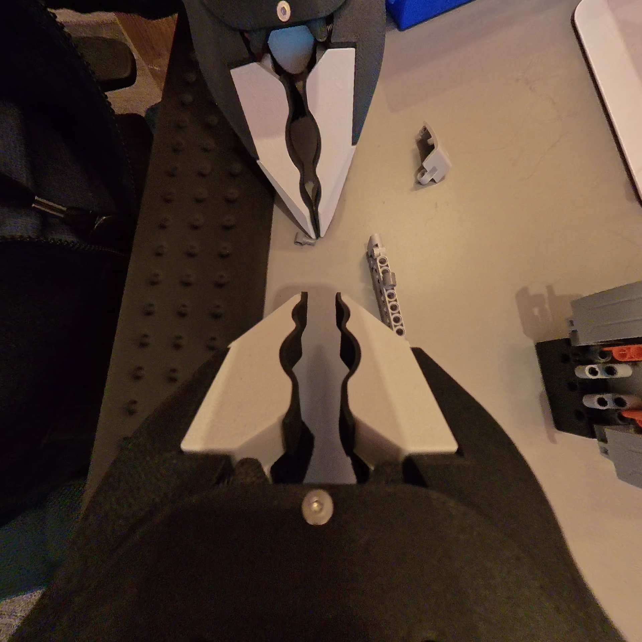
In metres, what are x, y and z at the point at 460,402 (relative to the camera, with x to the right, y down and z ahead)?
(0.039, 0.023, 0.075)

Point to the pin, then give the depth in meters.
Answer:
(304, 240), 0.206 meters

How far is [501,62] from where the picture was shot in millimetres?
231

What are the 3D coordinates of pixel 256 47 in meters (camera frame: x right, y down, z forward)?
(-0.031, -0.131, 0.129)

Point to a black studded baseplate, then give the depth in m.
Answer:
[194,243], 0.192 m

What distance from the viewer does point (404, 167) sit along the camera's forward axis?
217mm

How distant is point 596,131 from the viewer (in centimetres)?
21.3

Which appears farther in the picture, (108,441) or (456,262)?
(456,262)

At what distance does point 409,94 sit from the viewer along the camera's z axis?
0.230 m

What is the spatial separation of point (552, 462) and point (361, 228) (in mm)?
201

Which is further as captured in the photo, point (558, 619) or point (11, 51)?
point (11, 51)

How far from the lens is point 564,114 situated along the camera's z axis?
218 mm

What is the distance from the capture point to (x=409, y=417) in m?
0.070

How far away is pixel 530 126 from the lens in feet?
0.714

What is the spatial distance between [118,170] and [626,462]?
0.344m

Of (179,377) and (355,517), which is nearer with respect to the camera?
(355,517)

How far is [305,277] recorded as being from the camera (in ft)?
0.669

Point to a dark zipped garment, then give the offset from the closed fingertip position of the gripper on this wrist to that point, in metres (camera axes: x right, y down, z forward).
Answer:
[52,208], offset (-0.165, -0.054, 0.012)

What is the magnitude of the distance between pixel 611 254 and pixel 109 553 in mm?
299

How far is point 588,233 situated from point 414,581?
26.1 centimetres
